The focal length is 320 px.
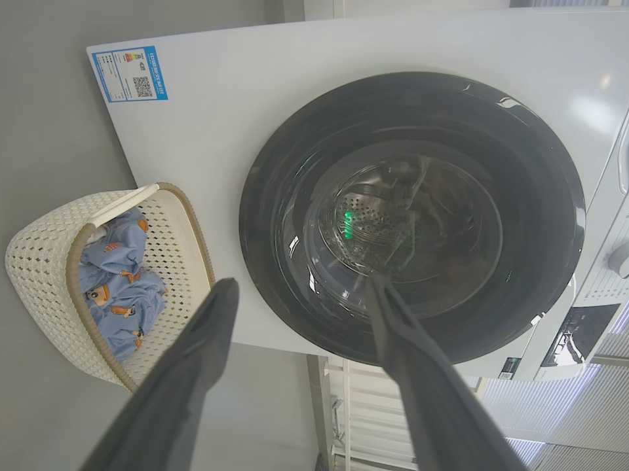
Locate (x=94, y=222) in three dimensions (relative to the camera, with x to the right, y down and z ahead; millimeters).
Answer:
(-248, -14, 357)

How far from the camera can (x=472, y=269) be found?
1.665 ft

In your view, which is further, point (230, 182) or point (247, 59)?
point (230, 182)

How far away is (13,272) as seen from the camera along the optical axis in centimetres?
37.0

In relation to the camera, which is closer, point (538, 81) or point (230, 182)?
point (538, 81)

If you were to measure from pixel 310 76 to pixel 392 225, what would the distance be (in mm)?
267

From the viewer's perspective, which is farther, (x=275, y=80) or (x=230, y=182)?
(x=230, y=182)

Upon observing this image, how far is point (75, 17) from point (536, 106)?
2.026 ft

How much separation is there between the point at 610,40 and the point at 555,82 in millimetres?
58

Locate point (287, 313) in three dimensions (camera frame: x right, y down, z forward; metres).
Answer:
(-0.047, 0.136, 0.572)

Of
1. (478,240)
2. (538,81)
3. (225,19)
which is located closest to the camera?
(538,81)

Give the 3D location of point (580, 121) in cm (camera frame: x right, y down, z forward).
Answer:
(29.6, -12.7, 35.4)

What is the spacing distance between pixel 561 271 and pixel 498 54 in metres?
0.289

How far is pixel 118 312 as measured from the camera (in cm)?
48.1

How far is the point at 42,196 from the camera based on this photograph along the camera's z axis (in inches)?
16.23

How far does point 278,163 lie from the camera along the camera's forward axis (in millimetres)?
430

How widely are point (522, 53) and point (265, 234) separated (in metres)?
0.387

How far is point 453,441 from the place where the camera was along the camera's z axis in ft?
0.207

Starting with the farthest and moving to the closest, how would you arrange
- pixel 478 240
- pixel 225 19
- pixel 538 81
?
pixel 225 19 > pixel 478 240 > pixel 538 81

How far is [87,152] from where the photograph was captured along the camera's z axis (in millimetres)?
473

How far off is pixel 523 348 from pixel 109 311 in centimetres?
67.1

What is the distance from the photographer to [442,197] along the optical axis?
18.93 inches

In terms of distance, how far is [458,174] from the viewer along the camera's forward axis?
43.4 cm
